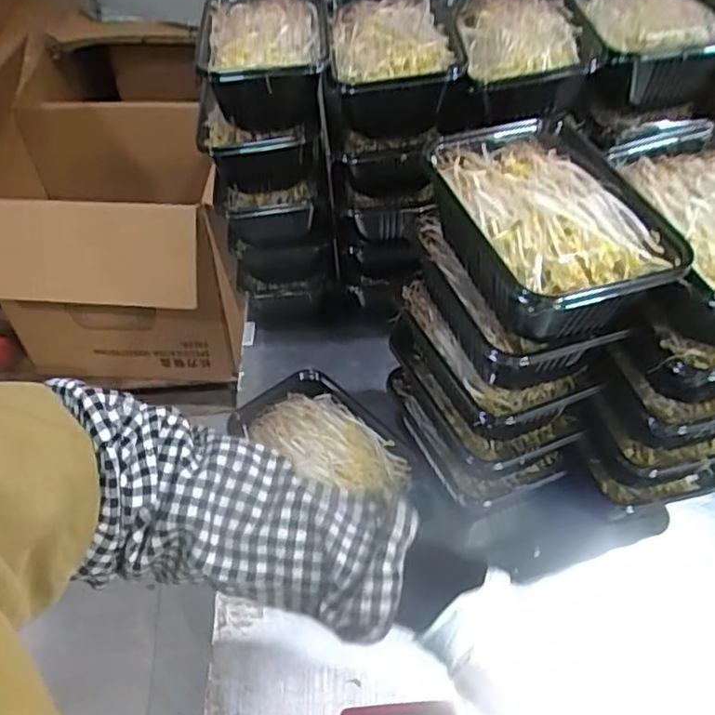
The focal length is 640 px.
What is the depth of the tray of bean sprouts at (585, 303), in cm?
44.8
